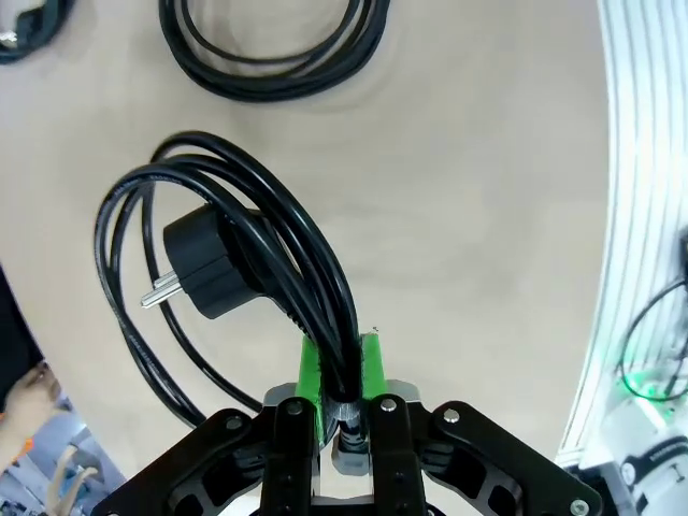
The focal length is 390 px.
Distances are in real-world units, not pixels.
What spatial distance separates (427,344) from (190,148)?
23.6 cm

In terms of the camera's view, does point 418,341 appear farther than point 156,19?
Yes

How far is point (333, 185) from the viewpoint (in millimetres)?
261

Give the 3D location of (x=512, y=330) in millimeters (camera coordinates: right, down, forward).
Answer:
(140, 55, 300)

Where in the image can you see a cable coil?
(323, 290)

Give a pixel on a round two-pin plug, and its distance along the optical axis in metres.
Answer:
(210,269), 0.134 metres

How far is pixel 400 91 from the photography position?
231 mm

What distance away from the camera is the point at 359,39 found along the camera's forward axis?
210 millimetres

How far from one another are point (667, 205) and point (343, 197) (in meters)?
0.44

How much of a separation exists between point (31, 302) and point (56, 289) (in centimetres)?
5.8

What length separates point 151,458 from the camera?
42.6 cm

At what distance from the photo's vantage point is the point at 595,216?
253mm

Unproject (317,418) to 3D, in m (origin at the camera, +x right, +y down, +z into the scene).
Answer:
(-0.007, 0.043, 0.103)

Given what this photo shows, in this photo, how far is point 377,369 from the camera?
0.410 feet

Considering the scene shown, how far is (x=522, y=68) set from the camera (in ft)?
0.71

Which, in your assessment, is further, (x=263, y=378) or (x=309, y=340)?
(x=263, y=378)

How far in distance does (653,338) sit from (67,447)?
3.09 m

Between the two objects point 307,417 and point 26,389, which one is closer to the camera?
point 307,417

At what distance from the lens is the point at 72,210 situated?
28.4 centimetres
